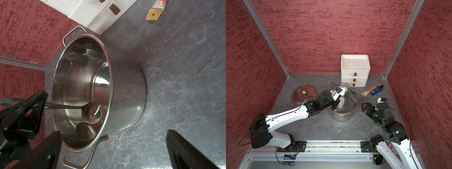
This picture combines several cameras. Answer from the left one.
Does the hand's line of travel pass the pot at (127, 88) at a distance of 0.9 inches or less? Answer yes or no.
no
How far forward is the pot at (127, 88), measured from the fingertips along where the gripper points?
around 14.1 centimetres
